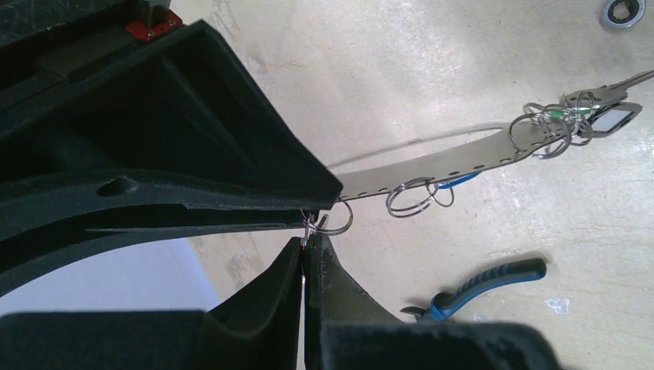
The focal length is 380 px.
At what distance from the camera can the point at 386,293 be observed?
0.40 m

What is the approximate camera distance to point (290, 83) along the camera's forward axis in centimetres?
37.4

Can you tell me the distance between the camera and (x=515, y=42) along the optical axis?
24.3 centimetres

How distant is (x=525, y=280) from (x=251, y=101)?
249 mm

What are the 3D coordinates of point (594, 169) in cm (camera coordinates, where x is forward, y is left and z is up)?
(24.2, -17.3, 1.0)

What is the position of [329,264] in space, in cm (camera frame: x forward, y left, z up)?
(11.1, -0.1, -2.3)

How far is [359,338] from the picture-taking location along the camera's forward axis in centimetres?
3.2

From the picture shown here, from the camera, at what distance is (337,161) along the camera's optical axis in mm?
374

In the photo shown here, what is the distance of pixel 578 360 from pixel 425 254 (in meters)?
0.14

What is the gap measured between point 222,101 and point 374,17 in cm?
20.3

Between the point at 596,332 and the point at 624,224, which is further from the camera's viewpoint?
the point at 596,332

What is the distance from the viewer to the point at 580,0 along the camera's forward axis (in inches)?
8.45

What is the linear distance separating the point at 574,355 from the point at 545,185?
144 millimetres

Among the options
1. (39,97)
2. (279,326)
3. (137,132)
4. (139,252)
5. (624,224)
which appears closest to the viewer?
(279,326)

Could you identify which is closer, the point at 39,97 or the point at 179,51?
the point at 39,97

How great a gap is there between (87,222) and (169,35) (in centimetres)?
6.4

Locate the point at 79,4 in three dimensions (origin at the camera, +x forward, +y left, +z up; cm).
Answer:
(10.5, 6.9, 5.0)

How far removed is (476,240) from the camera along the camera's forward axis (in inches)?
12.34

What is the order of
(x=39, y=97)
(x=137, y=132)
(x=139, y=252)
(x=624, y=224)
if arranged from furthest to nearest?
(x=139, y=252) → (x=624, y=224) → (x=137, y=132) → (x=39, y=97)

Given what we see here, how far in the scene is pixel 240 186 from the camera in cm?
12.7

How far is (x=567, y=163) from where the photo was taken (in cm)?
25.0

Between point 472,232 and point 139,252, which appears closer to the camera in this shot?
point 472,232
